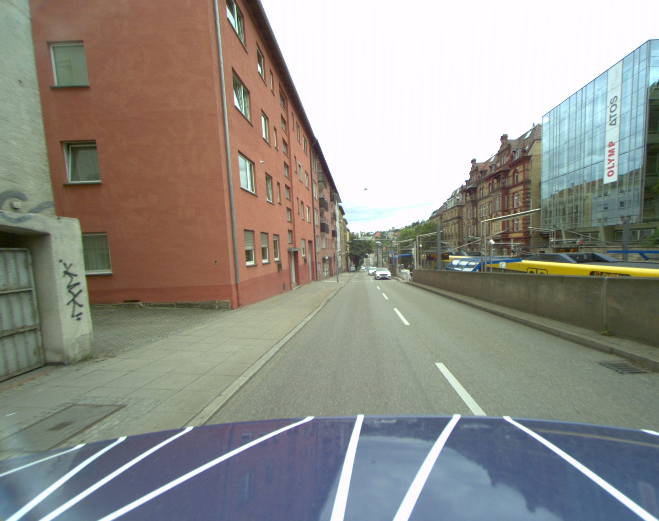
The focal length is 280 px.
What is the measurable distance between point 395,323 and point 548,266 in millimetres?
7578

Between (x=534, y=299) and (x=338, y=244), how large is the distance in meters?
50.3

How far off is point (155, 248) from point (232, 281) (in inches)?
101

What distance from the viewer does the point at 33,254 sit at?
14.3 ft

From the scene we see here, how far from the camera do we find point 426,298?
13.7 m

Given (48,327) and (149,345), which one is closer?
(48,327)

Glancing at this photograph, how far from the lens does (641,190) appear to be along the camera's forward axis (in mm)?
21342

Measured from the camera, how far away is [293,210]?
64.3 ft

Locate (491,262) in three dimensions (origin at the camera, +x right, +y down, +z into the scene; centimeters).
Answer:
(755, 8, 1241)

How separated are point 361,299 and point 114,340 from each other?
983 centimetres

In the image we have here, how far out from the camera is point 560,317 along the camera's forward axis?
5749 mm

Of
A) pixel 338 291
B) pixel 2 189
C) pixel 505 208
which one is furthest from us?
pixel 505 208

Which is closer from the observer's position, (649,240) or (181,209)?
(181,209)

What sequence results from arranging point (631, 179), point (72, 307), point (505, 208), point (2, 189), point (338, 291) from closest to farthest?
point (2, 189) < point (72, 307) < point (338, 291) < point (631, 179) < point (505, 208)

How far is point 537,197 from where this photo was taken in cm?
3844

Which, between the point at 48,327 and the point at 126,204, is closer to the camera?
the point at 48,327

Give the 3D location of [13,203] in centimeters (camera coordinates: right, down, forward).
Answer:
(-393, -70, 412)

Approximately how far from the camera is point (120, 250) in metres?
10.1

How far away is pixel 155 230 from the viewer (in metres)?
9.92

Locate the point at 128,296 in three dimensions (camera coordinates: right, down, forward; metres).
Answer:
(-6.54, 1.21, 10.18)

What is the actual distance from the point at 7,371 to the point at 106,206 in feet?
23.9

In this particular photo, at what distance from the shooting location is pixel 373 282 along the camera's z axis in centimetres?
2855

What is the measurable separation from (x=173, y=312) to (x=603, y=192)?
36933mm
